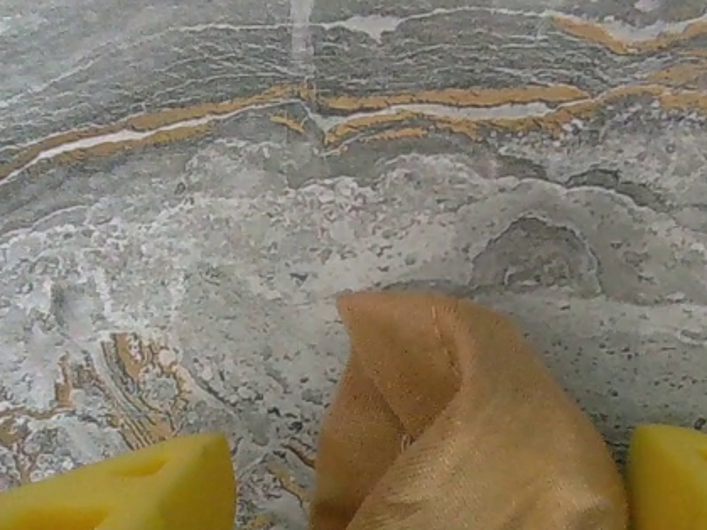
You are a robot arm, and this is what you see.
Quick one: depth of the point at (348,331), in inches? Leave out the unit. 4.0
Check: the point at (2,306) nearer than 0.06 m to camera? Nope.
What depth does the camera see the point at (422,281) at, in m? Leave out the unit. 0.101
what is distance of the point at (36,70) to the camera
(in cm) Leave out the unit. 11.8
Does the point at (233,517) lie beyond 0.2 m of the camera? Nope.
